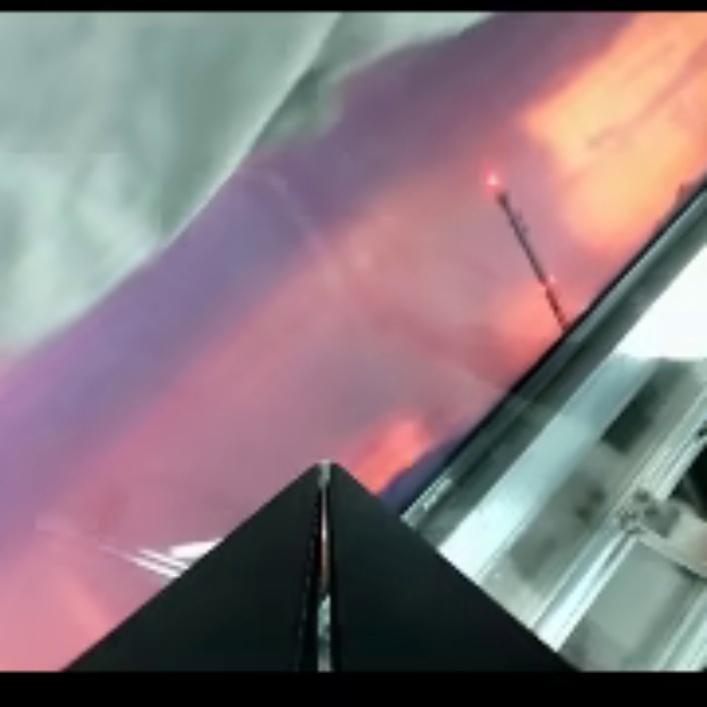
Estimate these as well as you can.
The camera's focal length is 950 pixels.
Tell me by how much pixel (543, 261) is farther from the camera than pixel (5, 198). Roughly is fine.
About 240 millimetres.
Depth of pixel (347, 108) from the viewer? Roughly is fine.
About 565 millimetres.
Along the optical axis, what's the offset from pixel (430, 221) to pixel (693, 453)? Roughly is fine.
About 133 millimetres.
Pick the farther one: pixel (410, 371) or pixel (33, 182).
Pixel (410, 371).
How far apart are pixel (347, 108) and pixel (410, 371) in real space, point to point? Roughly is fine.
About 166 millimetres.
